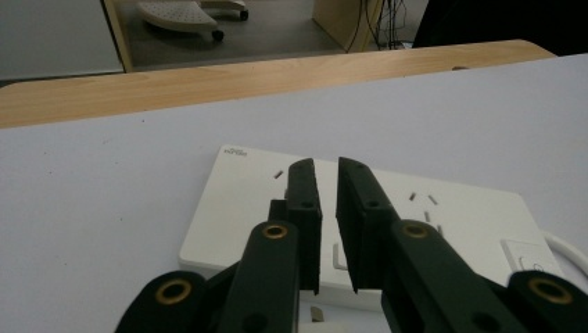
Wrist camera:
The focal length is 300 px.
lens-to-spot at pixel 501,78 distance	0.388 m
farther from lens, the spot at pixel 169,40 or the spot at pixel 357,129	the spot at pixel 169,40
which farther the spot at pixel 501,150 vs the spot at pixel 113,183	the spot at pixel 501,150
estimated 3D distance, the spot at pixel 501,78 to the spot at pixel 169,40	1.538 m
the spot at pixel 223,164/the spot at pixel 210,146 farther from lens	the spot at pixel 210,146
